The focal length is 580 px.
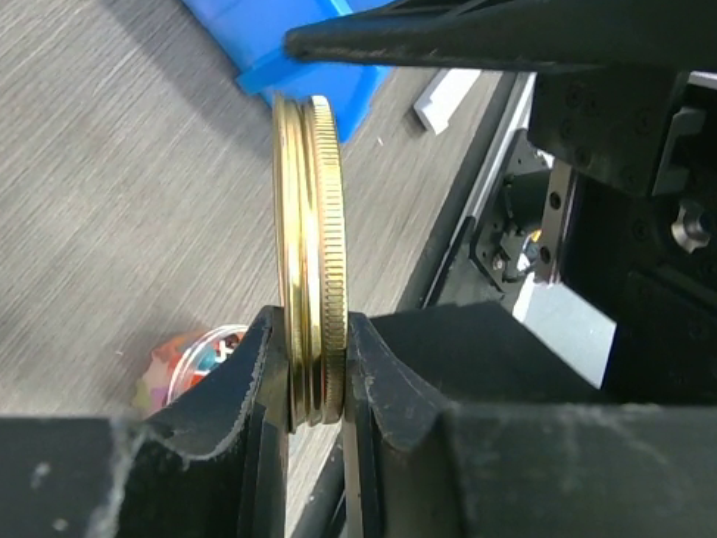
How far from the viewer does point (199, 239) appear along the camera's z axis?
364mm

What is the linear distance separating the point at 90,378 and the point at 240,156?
17.3cm

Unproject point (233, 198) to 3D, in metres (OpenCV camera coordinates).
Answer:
(-0.085, -0.048, 0.386)

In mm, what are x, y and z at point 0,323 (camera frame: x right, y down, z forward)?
(-178, 27, 278)

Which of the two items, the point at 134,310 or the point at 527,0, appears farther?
the point at 134,310

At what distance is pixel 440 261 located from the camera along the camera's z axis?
1.807ft

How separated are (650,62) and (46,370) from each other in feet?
0.975

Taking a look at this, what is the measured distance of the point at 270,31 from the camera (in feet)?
1.159

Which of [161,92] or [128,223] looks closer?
[128,223]

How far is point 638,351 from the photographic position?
0.522 ft

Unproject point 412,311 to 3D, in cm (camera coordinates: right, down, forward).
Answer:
(1.8, 1.4, 19.8)

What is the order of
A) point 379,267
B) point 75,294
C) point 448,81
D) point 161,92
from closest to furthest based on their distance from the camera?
1. point 75,294
2. point 161,92
3. point 379,267
4. point 448,81

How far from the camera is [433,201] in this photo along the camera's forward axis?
1.796ft

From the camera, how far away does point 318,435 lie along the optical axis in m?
0.420

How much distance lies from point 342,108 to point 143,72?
0.414 feet

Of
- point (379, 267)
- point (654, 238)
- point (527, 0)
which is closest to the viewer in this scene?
point (527, 0)

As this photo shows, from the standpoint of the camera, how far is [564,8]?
11.4 cm

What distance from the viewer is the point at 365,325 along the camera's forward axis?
12.6cm

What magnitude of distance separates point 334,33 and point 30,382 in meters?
0.249

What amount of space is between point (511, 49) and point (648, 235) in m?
0.076

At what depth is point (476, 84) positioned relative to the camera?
2.042 ft

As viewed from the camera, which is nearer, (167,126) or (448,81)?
(167,126)

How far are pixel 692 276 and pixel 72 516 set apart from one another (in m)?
0.163
